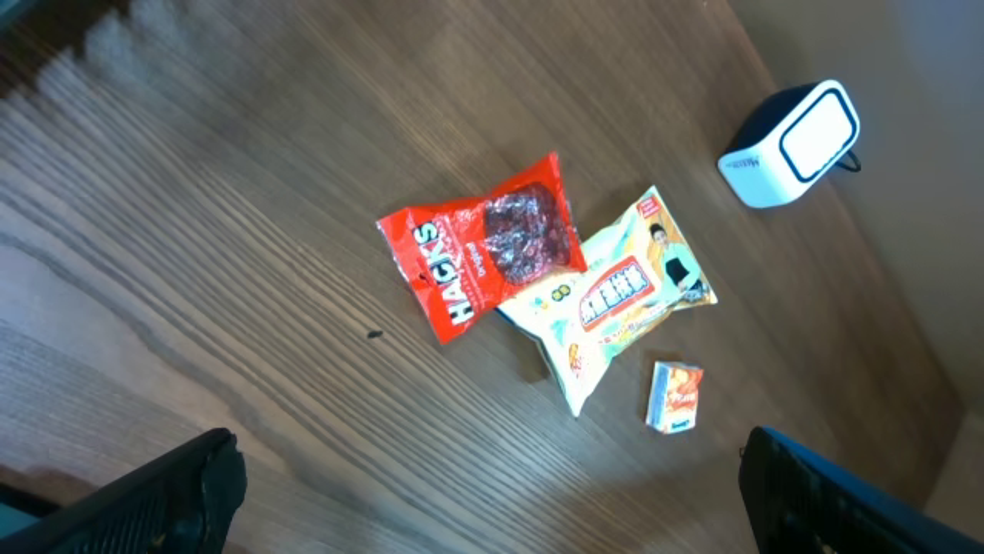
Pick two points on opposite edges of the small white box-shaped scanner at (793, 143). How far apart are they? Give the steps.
Physical size: about 10.0 cm
Endpoints: (760, 108), (822, 174)
Apparent size = sqrt((822 - 760)^2 + (174 - 108)^2) = 91 px
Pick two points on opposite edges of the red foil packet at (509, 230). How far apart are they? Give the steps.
Physical size: about 15.6 cm
Endpoints: (409, 283), (567, 201)
Apparent size = sqrt((567 - 409)^2 + (283 - 201)^2) = 178 px
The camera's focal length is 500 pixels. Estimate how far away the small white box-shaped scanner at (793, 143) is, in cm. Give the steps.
Distance = focal length * physical size / apparent size = 500 * 10.0 / 91 = 54.9 cm
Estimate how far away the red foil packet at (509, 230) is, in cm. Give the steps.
Distance = focal length * physical size / apparent size = 500 * 15.6 / 178 = 43.8 cm
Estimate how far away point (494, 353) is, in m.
0.46
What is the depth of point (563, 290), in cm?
45.2
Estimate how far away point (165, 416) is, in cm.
35.0
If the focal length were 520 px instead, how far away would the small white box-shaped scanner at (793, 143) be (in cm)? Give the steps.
Distance = focal length * physical size / apparent size = 520 * 10.0 / 91 = 57.1 cm
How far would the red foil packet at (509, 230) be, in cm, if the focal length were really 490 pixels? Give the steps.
Distance = focal length * physical size / apparent size = 490 * 15.6 / 178 = 42.9 cm
